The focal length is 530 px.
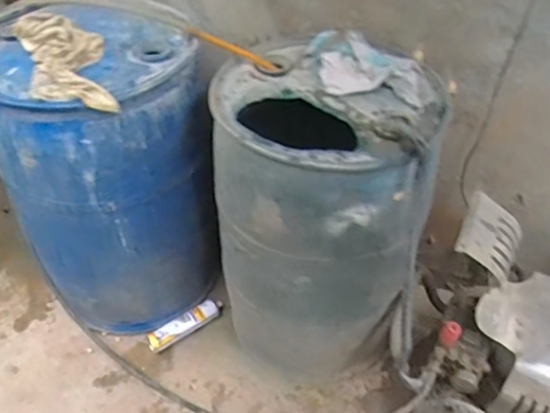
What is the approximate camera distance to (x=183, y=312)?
5.674 feet

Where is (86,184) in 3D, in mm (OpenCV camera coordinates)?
(-448, -53, 1288)

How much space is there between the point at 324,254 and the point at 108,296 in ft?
2.39

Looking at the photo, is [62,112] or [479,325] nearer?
[62,112]

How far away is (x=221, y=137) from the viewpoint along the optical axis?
121.7cm

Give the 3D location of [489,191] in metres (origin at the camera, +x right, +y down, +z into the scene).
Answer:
(0.689, -0.047, 1.686)

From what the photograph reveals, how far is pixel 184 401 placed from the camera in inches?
62.80

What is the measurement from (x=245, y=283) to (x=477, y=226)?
1.972 ft

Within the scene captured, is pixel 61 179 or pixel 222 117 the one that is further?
pixel 61 179

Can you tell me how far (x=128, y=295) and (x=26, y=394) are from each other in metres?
0.42

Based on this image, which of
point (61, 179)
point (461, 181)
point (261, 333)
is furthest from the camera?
point (461, 181)

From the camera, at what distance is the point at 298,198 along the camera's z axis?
1132 mm

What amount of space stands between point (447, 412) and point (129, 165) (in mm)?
1020

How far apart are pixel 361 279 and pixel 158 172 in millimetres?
587

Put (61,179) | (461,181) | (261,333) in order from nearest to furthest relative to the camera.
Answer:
(61,179) → (261,333) → (461,181)

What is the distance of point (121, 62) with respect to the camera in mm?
1265

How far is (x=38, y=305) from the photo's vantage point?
1813 millimetres

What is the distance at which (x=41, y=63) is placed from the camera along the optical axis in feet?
3.91

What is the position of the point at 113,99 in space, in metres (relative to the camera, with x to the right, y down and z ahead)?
(-0.354, -0.233, 1.183)

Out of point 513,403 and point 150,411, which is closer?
point 513,403

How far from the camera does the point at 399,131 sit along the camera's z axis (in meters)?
1.13

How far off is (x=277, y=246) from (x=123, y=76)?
0.53 m

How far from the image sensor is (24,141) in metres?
1.24
